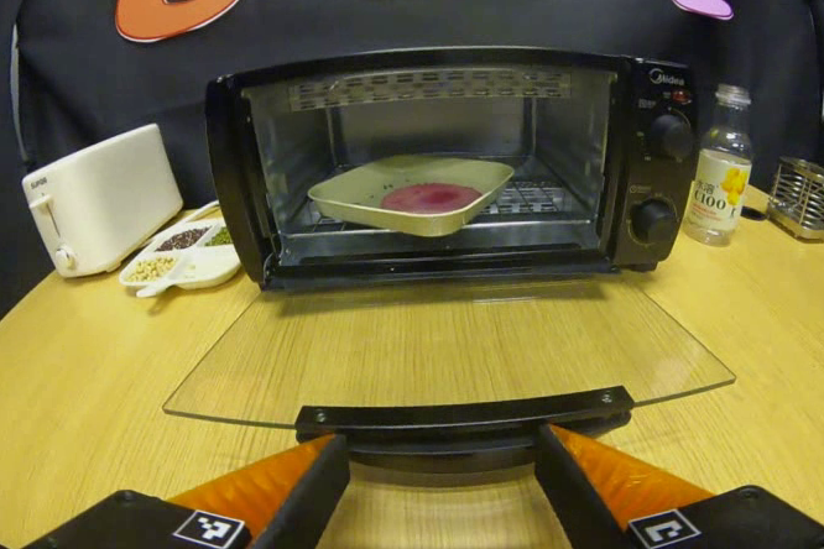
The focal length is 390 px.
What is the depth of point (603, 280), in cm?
32.5
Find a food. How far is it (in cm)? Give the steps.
Pixel: (433, 195)
Edge pixels: (382, 198), (478, 198)
Span in the image = 478 - 382 = 96 px
Physical span ≈ 8.0 cm
Distance from the camera = focal length × physical span / span in the image = 390 × 8.0 / 96 = 32.5 cm
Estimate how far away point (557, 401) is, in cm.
17.3
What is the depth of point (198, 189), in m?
0.562
